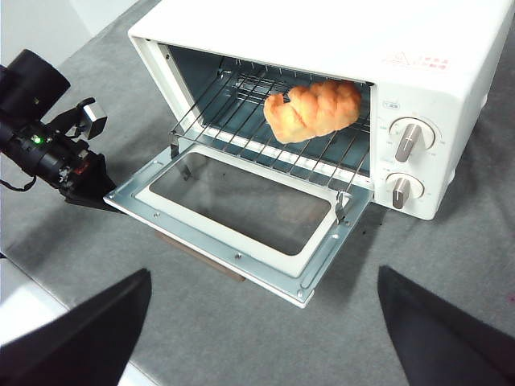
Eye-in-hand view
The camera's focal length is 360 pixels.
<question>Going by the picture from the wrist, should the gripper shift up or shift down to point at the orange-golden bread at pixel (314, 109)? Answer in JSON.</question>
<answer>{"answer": "up"}</answer>
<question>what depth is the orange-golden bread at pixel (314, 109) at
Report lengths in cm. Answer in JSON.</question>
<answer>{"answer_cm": 39}</answer>
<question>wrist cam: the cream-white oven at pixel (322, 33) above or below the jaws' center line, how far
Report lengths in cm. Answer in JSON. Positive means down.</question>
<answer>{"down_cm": -9}</answer>
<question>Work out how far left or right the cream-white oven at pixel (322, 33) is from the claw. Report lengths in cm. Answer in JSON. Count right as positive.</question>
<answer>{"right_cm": 5}</answer>
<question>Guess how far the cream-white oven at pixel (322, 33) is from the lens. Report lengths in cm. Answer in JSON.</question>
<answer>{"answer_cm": 33}</answer>
